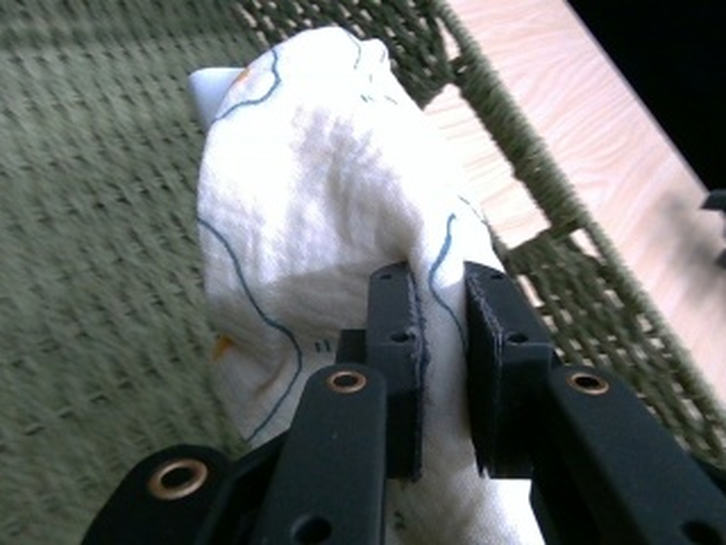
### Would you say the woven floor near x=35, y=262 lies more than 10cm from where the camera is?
yes

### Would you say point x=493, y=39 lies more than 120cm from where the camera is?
no

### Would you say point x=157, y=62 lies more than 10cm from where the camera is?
yes

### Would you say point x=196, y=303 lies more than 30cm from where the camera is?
no

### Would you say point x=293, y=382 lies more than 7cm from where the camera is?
yes

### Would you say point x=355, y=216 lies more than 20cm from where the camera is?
no

